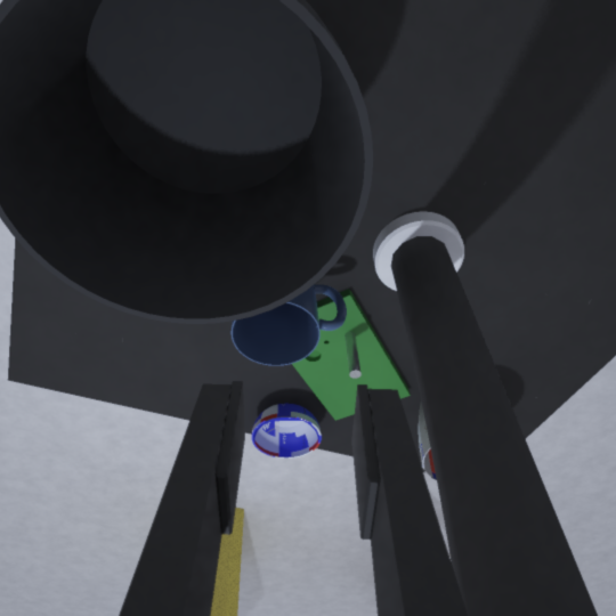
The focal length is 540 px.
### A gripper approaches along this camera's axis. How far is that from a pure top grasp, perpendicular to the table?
40°

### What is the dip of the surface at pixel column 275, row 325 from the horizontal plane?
86°

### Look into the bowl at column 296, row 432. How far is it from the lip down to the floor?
1.4 inches

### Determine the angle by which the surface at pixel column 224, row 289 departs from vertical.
4°

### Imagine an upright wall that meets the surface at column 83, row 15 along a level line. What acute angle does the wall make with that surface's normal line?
82°

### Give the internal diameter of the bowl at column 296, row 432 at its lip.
3.4 inches

